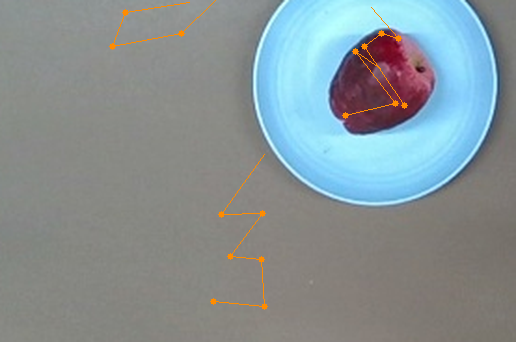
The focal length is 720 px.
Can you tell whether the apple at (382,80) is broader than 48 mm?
yes
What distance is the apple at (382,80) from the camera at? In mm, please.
535
